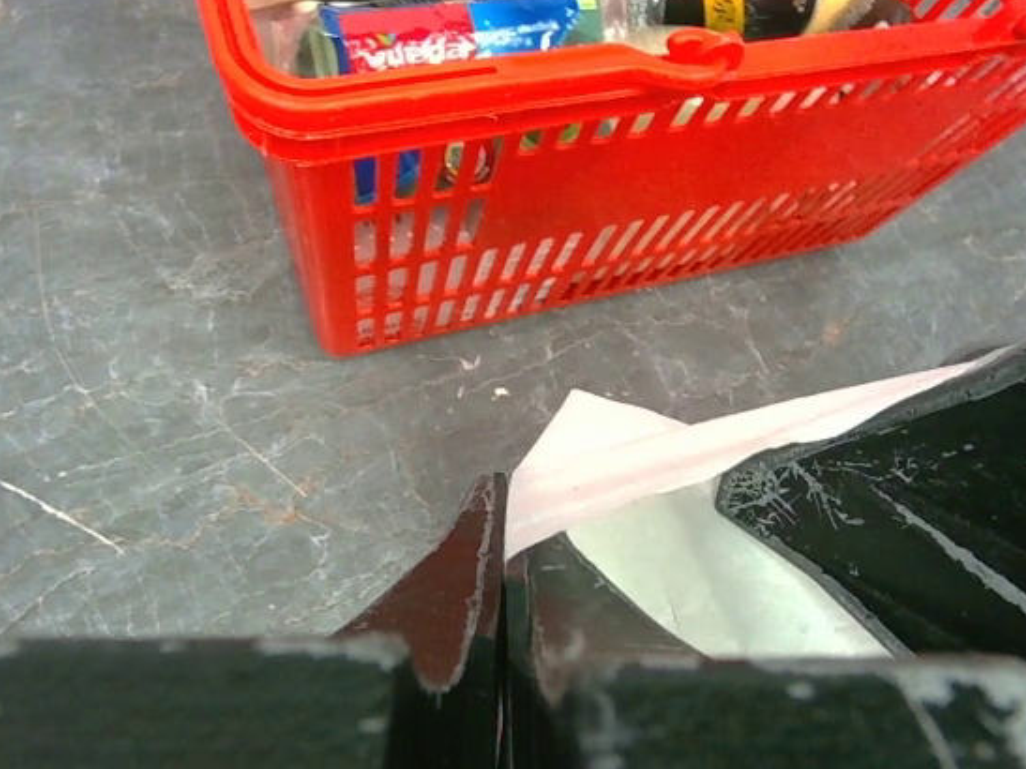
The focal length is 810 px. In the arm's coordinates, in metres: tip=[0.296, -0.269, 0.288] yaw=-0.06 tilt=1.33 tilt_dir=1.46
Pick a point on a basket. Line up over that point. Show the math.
Basket: at (711, 158)
Where the gripper would land: (389, 675)
Error right in the picture ~ 0.111 m
Error up in the picture ~ 0.197 m
Picture right, in the arm's axes = (cos(yaw), sin(yaw)) = (cos(-0.06), sin(-0.06)) = (0.998, -0.060)
Picture up, in the arm's axes = (-sin(yaw), cos(yaw)) = (0.060, 0.998)
Move = error right * picture right + error up * picture up = 0.111 * (0.998, -0.060) + 0.197 * (0.060, 0.998) = (0.123, 0.190) m
Goal = tip + move = (0.296, -0.269) + (0.123, 0.190) = (0.419, -0.079) m
Length of the move = sqrt(0.123**2 + 0.190**2) = 0.226 m
Lined up to begin with (within 0.02 m)? 0.226 >= 0.02, so no
